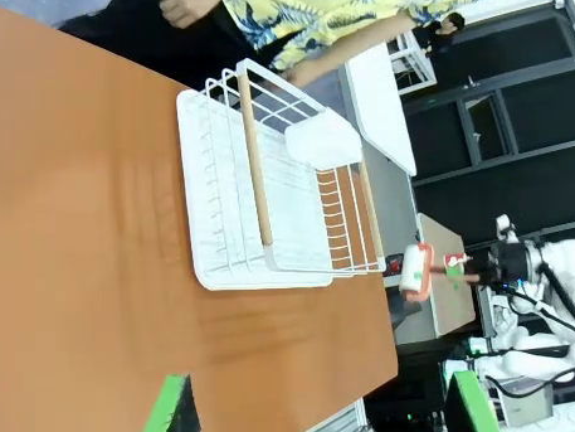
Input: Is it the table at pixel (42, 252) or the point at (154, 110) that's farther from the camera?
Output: That's the point at (154, 110).
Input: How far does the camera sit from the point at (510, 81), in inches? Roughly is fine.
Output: That's 147 in.
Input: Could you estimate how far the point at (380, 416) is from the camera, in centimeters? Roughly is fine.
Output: The depth is 235 cm.
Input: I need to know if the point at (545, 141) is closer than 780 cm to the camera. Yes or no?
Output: Yes.
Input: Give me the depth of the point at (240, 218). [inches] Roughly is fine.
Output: I'd say 27 in.
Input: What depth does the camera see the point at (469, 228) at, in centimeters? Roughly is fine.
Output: Close to 385 cm.
